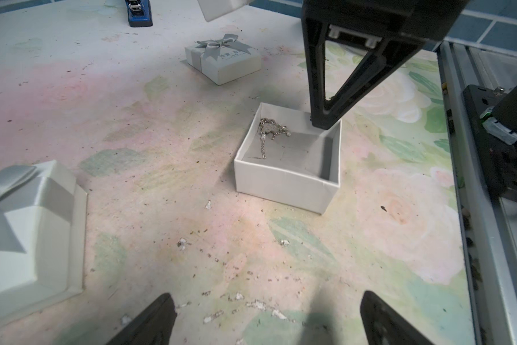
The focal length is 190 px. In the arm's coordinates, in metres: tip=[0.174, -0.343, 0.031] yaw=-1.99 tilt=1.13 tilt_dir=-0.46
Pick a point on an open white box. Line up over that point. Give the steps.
Open white box: pixel (283, 182)
Going straight down, the gripper lands at: (264, 301)
Offset right in the picture ~ 0.012 m
Offset up in the picture ~ 0.064 m
Picture right, in the arm's axes = (cos(yaw), sin(yaw)) = (cos(-1.99), sin(-1.99)) = (-0.407, -0.913)
Picture up, in the arm's axes = (-sin(yaw), cos(yaw)) = (0.913, -0.407)
Move = offset right * picture right + offset up * picture up = 0.012 * (-0.407, -0.913) + 0.064 * (0.913, -0.407) = (0.054, -0.037) m
Goal = tip + move = (0.174, -0.343) + (0.054, -0.037) = (0.228, -0.380) m
Distance to move = sqrt(0.054**2 + (-0.037)**2) = 0.065 m
Lined up to begin with (within 0.02 m)? 0.065 >= 0.02, so no
